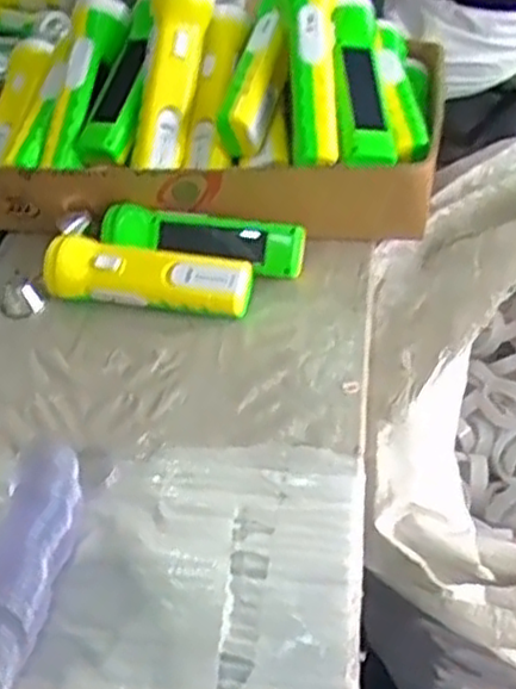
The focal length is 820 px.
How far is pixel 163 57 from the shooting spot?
57.5cm

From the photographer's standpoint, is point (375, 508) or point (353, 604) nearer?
point (353, 604)

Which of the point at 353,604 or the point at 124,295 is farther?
the point at 124,295

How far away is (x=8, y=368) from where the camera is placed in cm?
58.6

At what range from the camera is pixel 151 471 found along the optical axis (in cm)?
52.3

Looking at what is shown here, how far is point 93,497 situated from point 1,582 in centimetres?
8.3

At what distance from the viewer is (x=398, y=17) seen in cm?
89.1

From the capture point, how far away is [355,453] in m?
0.534

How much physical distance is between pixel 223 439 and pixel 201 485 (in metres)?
0.040

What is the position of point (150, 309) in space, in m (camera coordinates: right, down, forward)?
(-0.080, -0.026, 0.610)

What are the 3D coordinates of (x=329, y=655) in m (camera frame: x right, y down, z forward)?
(0.038, 0.167, 0.436)

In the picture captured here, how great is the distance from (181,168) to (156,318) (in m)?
0.109

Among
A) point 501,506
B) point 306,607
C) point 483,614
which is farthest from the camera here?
point 501,506

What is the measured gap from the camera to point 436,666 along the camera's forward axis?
777 mm

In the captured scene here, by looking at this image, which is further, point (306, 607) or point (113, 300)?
point (113, 300)

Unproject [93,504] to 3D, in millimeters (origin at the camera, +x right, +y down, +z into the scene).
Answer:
(-104, 101, 509)

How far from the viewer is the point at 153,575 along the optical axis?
18.49 inches

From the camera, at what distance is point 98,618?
456 millimetres

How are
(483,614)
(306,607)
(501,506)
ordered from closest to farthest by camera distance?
1. (306,607)
2. (483,614)
3. (501,506)

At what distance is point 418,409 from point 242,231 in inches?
7.17

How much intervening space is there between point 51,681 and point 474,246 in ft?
1.520

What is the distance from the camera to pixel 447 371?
61.0cm

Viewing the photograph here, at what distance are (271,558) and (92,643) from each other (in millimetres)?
113
